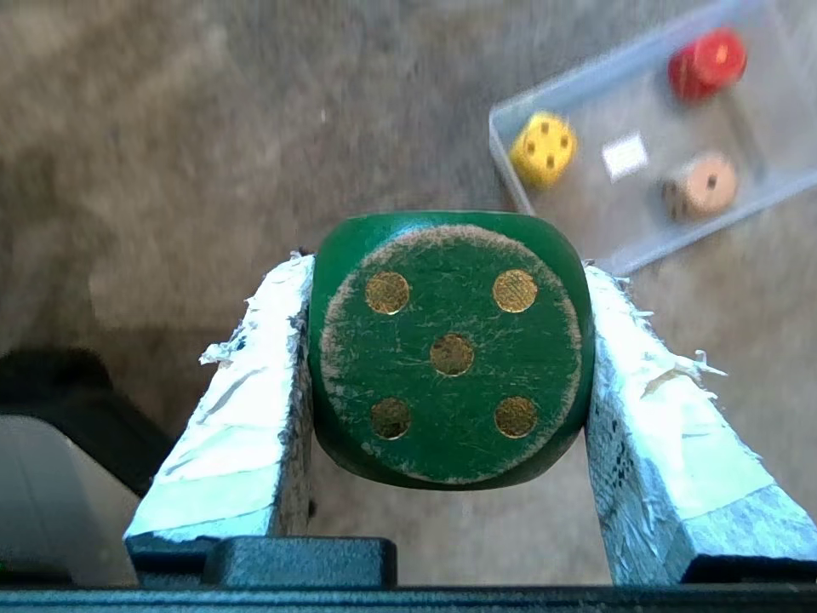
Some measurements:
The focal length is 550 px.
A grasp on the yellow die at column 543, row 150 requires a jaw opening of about 52 millimetres.
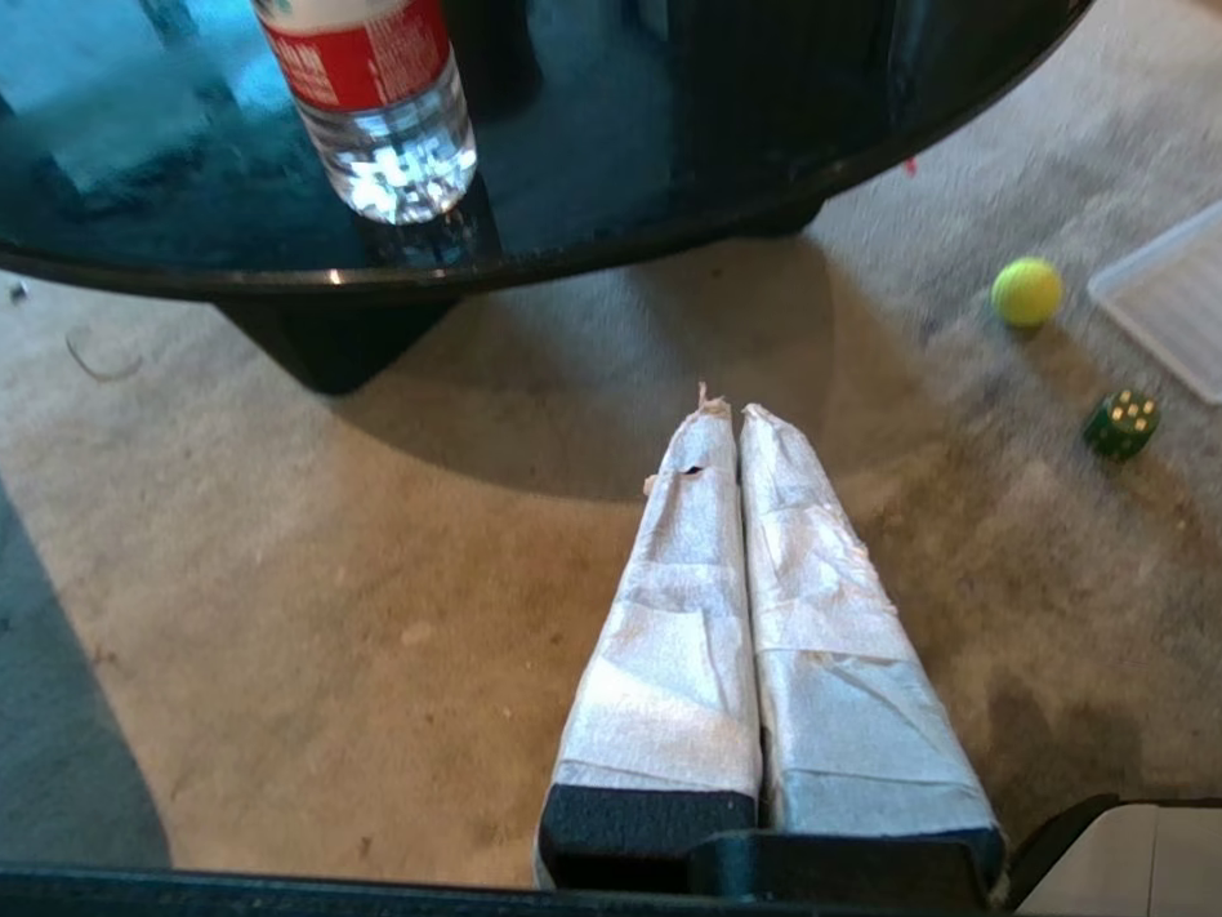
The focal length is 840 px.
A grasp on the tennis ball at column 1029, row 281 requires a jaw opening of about 68 millimetres.
